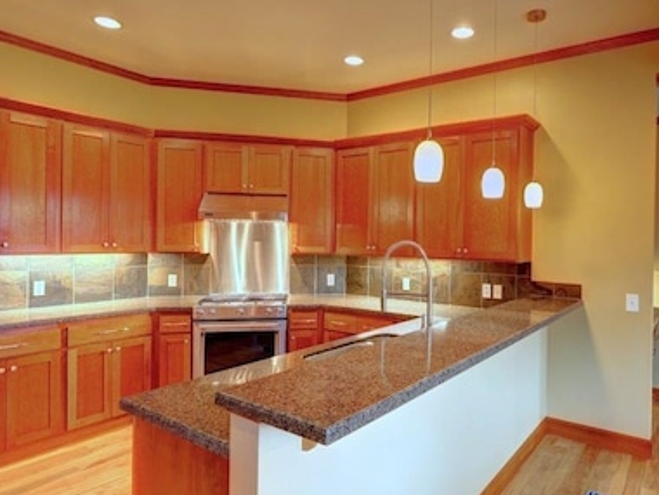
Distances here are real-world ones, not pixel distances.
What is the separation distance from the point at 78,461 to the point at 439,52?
397 centimetres

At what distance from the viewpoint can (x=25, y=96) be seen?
13.1 ft

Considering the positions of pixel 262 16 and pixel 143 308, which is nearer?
pixel 262 16

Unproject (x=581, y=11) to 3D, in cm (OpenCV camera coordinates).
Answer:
(166, -155, 275)

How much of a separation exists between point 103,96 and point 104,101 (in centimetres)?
4

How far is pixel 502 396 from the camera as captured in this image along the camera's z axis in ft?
8.80

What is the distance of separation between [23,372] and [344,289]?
2665mm

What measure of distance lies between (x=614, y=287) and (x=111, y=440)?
12.9 ft

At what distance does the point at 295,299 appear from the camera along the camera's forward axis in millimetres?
4452

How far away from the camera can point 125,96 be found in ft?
14.9

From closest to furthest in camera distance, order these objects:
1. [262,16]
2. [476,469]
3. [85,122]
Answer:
[476,469] < [262,16] < [85,122]

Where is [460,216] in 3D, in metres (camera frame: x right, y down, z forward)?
(1.09, -0.25, 3.59)

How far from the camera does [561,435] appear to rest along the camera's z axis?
10.9ft

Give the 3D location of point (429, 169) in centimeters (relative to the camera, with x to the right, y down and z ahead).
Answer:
(48, -37, 209)

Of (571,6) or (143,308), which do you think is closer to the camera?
(571,6)

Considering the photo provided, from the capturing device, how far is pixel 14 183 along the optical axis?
3689 millimetres

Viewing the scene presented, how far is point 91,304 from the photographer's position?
13.9 feet

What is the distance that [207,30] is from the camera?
3554 millimetres

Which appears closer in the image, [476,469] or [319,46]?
[476,469]

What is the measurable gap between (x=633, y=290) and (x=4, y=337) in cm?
432

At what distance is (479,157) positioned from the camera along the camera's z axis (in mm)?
3483

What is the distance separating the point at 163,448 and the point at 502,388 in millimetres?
1928

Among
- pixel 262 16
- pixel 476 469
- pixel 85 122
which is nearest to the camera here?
pixel 476 469
